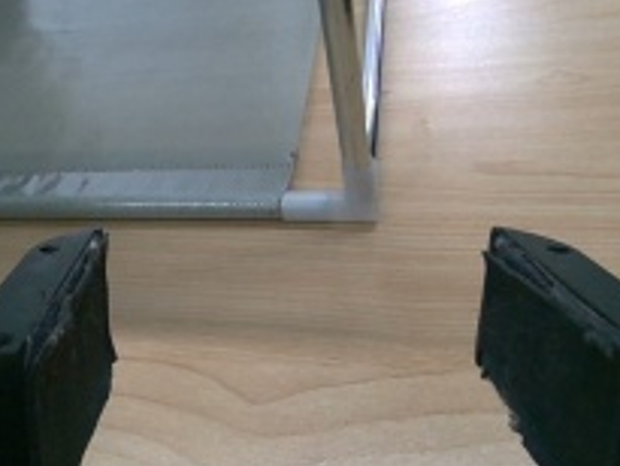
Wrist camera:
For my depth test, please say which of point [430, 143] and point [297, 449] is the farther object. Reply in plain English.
When point [430, 143] and point [297, 449] are compared by camera distance, the farther is point [430, 143].
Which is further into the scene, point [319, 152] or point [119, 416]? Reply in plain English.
Between point [319, 152] and point [119, 416], the greater distance from the camera belongs to point [319, 152].
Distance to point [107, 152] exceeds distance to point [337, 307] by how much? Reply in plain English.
With point [337, 307] set to zero depth, point [107, 152] sits at 7.0 cm.
